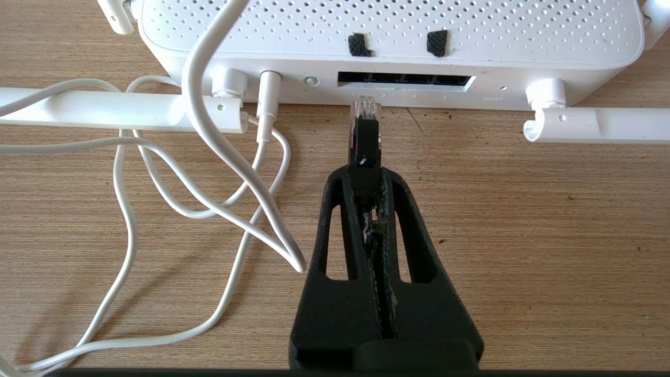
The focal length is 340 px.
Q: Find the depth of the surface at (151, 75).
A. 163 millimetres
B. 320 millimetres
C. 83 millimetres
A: A. 163 millimetres
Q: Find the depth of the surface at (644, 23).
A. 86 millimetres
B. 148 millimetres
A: B. 148 millimetres
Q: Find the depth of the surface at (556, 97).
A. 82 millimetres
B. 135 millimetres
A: B. 135 millimetres
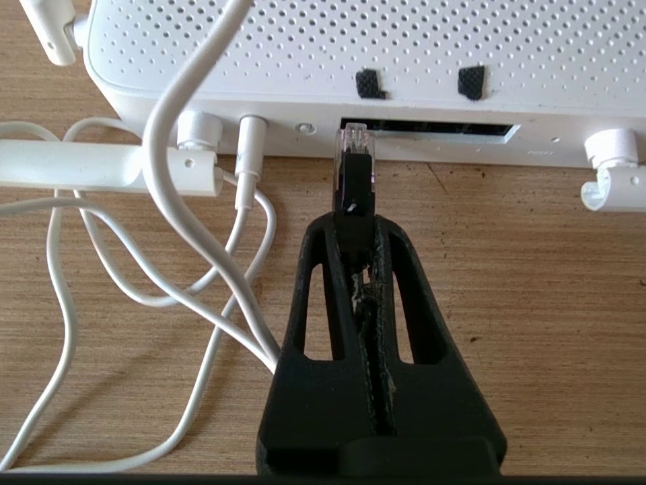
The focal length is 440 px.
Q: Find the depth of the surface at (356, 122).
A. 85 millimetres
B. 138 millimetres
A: B. 138 millimetres
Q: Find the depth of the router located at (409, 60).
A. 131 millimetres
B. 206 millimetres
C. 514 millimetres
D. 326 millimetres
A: A. 131 millimetres
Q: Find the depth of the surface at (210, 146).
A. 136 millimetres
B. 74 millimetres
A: A. 136 millimetres
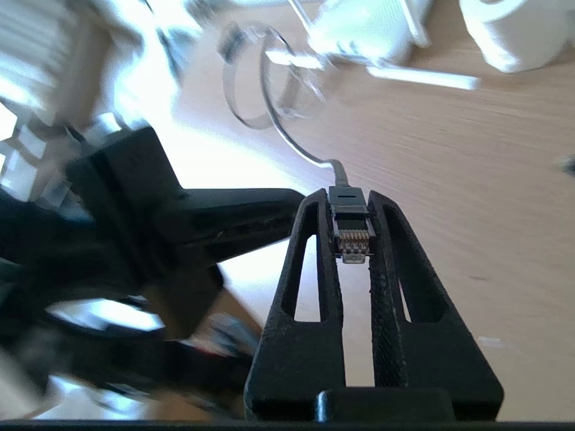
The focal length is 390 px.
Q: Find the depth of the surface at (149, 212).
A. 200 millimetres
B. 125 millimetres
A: A. 200 millimetres
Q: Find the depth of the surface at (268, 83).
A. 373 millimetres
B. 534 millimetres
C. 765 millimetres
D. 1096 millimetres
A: C. 765 millimetres
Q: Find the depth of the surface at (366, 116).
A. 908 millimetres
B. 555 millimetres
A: B. 555 millimetres
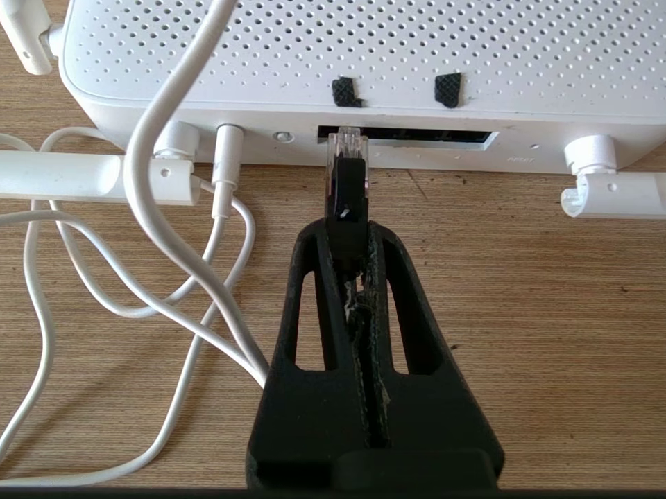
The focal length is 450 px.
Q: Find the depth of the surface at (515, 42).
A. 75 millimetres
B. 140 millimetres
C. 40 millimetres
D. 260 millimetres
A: B. 140 millimetres
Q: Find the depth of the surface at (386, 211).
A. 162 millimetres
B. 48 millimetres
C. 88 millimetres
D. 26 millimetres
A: A. 162 millimetres
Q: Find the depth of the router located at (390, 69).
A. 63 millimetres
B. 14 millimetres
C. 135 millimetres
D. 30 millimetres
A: C. 135 millimetres
